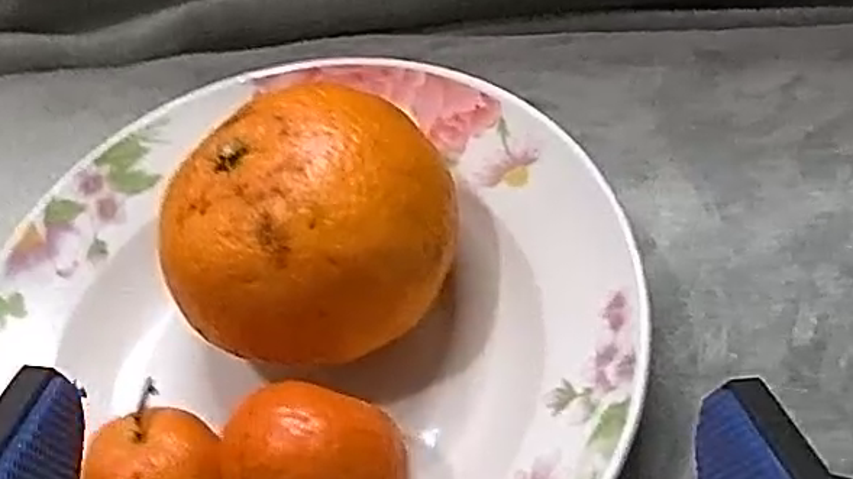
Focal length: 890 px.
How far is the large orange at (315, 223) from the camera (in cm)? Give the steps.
Physical size: about 6.9 cm
Edges: (160, 223), (456, 223)
Apparent size = 456 - 160 = 296 px
Distance from the camera = focal length * physical size / apparent size = 890 * 6.9 / 296 = 20.7 cm
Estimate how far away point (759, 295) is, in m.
0.208
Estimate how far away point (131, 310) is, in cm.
24.7
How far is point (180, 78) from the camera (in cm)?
32.3
